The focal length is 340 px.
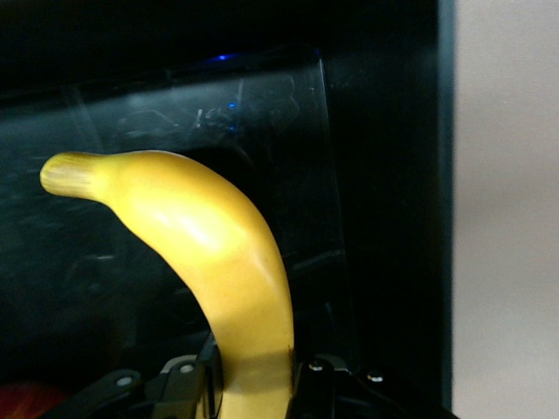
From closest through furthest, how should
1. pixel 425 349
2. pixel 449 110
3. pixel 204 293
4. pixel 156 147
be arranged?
pixel 449 110 < pixel 204 293 < pixel 425 349 < pixel 156 147

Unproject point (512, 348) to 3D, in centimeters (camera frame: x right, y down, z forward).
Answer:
(17.4, 10.3, 25.4)

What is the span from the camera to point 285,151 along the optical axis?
0.593 feet

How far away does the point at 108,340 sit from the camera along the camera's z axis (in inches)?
8.26

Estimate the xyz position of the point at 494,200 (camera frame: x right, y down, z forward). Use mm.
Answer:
(132, -8, 208)

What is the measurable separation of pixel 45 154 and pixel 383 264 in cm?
17.6

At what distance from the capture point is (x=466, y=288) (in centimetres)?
23.0

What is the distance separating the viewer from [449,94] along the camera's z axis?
0.103 meters

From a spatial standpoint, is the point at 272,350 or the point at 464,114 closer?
the point at 272,350

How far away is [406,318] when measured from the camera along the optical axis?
15.7 cm

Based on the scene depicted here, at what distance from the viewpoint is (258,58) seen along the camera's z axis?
0.163 m

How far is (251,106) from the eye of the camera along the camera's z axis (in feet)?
0.560

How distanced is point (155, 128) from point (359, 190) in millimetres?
107

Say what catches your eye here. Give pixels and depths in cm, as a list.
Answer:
- banana (219, 253): 11.9 cm

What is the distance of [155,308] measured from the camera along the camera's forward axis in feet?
0.674

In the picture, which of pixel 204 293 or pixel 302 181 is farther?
pixel 302 181

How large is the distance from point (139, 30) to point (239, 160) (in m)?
0.074

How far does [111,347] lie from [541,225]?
0.286 metres
